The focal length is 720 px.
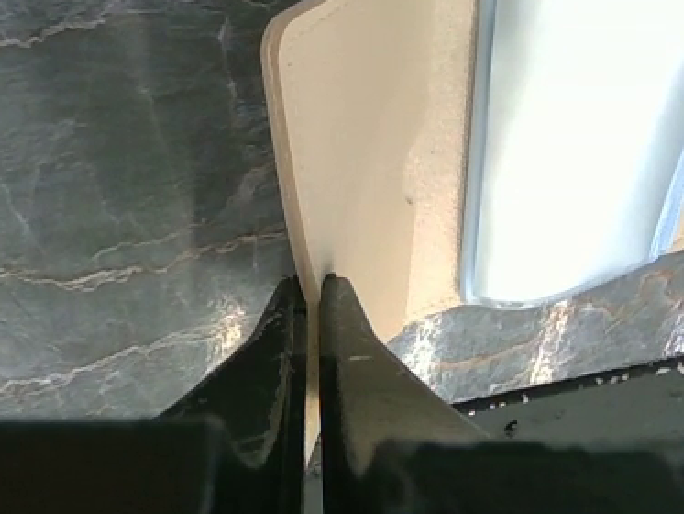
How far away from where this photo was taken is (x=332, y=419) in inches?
3.21

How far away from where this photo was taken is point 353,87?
0.128m

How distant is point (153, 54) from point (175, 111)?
13 mm

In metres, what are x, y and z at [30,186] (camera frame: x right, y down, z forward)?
(-0.064, -0.015, 0.146)

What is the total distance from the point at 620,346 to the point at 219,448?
0.802 feet

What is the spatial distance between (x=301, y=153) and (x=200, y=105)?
0.045m

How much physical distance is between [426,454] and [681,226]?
0.215 metres

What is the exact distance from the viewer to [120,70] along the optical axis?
0.459ft

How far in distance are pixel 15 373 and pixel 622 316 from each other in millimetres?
190

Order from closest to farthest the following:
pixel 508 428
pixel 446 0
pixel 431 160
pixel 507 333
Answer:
pixel 446 0 < pixel 431 160 < pixel 507 333 < pixel 508 428

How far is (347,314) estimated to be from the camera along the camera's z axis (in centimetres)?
12.3

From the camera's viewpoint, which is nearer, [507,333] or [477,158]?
[477,158]

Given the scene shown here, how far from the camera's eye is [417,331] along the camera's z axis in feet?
0.701

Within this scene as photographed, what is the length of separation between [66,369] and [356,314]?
0.286ft

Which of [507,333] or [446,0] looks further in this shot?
[507,333]

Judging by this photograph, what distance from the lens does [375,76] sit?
136 millimetres

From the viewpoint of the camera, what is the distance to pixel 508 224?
187mm

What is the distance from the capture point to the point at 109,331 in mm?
173

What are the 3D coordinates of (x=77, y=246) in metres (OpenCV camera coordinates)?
(-0.058, -0.002, 0.157)

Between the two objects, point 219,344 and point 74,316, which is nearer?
point 74,316

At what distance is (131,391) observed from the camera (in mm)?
185

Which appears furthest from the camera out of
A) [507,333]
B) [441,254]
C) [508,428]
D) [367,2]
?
[508,428]

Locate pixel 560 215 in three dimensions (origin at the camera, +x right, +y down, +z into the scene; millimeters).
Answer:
(57, -11, 189)
